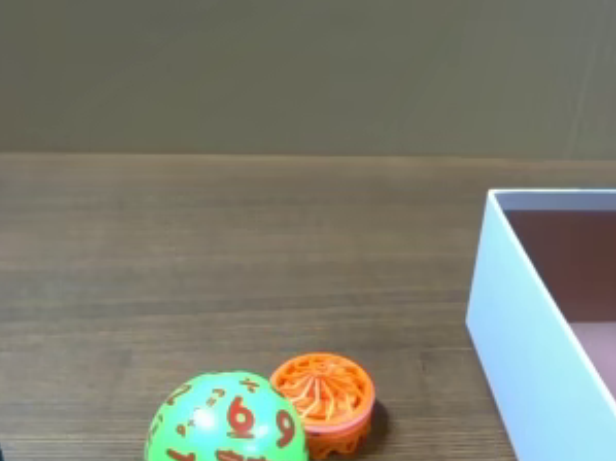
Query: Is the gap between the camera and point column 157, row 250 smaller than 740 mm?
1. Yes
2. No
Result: 1
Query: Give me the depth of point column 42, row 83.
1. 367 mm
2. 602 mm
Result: 2
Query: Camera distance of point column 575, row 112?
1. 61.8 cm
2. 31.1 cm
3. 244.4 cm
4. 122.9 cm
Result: 1
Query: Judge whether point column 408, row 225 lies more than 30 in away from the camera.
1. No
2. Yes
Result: 1
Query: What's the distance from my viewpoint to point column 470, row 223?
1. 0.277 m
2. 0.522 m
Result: 2
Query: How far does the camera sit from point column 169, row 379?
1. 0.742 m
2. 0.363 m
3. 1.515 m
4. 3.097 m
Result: 2
